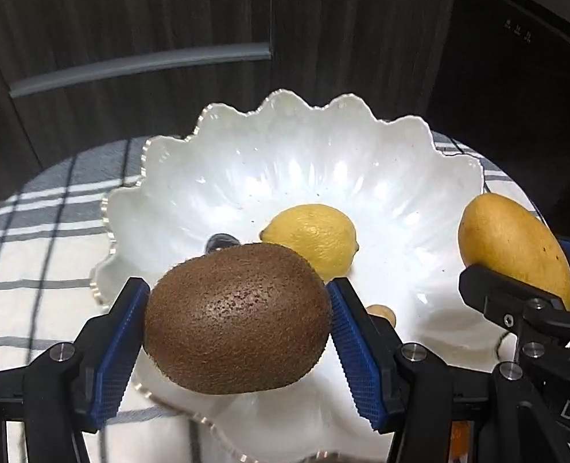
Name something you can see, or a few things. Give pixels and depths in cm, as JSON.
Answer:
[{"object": "white scalloped bowl", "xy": [356, 153], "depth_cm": 30.6}, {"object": "kiwi", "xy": [239, 318], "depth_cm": 9.4}]

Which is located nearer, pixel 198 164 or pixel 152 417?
pixel 152 417

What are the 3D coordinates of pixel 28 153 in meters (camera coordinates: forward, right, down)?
(0.693, -0.634, -0.182)

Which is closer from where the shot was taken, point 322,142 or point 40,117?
point 322,142

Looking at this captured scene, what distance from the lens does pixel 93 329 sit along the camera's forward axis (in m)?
0.079

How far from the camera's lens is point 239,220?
0.289 m

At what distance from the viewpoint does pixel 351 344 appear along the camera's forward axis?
0.090 metres

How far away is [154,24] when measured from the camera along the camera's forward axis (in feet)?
1.820

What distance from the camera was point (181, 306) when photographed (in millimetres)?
96

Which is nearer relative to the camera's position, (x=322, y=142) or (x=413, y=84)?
(x=322, y=142)

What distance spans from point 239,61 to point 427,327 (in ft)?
2.054

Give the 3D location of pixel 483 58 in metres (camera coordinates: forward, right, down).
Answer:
(0.570, 0.415, -0.329)

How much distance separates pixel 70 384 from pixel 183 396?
4.22 inches

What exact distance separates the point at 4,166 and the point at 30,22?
1.370ft

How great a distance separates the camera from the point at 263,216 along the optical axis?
11.57 inches

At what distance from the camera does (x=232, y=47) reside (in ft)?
2.097

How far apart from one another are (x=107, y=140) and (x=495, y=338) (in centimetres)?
81.9

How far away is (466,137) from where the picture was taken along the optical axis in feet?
2.296
